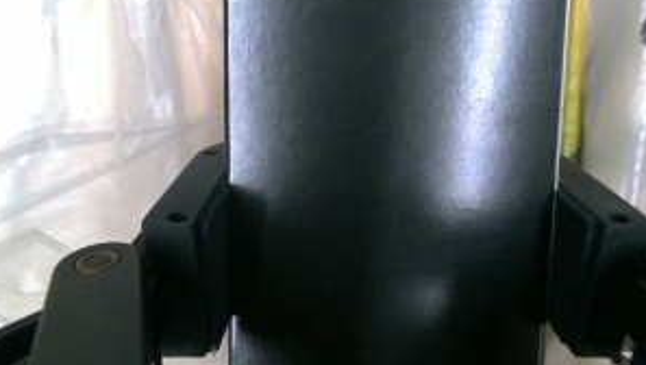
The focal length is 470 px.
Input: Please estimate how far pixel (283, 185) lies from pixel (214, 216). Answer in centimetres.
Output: 1.3 centimetres
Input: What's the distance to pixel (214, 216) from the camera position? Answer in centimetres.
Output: 8.1 centimetres
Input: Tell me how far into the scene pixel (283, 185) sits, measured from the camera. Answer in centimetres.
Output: 8.5 centimetres
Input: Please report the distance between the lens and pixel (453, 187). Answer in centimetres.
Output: 8.2 centimetres
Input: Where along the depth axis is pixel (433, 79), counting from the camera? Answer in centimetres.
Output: 8.1 centimetres
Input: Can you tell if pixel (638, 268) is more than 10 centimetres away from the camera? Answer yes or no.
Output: No
